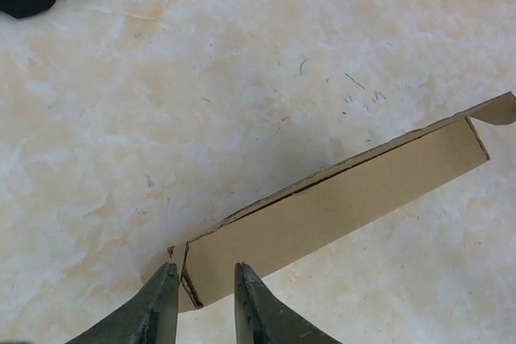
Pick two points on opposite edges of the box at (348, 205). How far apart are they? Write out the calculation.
Actual size ≈ 3.4 cm
Edge pixels: (329, 167), (359, 227)
Size in pixels = √((359 - 329)² + (227 - 167)²) = 67 px
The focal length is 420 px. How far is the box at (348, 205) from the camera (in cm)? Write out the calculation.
Depth = focal length × actual size / size in pixels = 420 × 3.4 / 67 = 21.3 cm
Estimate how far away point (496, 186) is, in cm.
41.2
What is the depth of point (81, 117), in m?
0.331
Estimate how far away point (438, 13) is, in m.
0.452
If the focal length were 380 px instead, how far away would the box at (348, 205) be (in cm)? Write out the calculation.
Depth = focal length × actual size / size in pixels = 380 × 3.4 / 67 = 19.3 cm
